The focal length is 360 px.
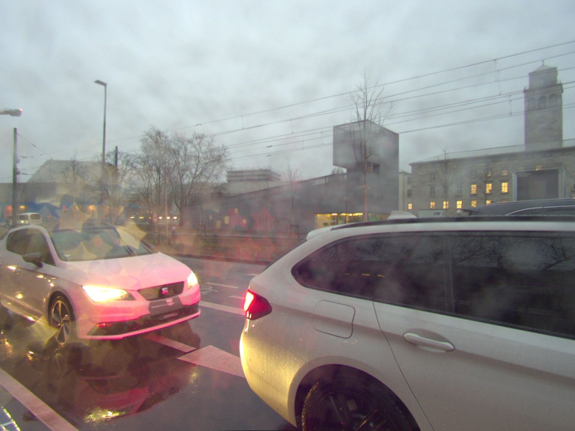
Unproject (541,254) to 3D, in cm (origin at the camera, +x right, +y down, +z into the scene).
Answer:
(118, 18, 176)

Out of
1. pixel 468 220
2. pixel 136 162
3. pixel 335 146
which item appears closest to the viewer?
pixel 468 220

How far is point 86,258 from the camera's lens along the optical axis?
18.6ft

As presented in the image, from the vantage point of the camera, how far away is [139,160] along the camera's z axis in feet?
202

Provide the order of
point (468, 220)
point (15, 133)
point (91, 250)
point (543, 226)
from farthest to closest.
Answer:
1. point (15, 133)
2. point (91, 250)
3. point (468, 220)
4. point (543, 226)

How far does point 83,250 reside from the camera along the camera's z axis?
6426 millimetres

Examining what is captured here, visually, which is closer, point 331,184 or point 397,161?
point 331,184

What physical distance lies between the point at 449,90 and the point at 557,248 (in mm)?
859

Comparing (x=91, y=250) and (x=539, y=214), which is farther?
(x=91, y=250)

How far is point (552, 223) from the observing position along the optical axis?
1.66 metres

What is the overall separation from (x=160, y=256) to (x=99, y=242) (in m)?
1.48

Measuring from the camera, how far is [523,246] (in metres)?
1.79

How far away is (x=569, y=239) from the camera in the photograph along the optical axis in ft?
5.43

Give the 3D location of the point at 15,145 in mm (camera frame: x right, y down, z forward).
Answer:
(-25584, -6410, 32027)

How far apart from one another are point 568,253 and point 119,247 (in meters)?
6.23

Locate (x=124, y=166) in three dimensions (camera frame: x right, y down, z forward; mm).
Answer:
(-29288, -8619, 62495)

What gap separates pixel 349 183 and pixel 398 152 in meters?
10.8

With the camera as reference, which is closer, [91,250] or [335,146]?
[91,250]

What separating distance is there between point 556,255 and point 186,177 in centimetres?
7432

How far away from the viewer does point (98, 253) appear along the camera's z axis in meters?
5.76

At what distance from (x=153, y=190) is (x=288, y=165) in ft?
132

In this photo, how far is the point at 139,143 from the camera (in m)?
74.6

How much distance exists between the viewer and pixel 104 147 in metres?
18.9
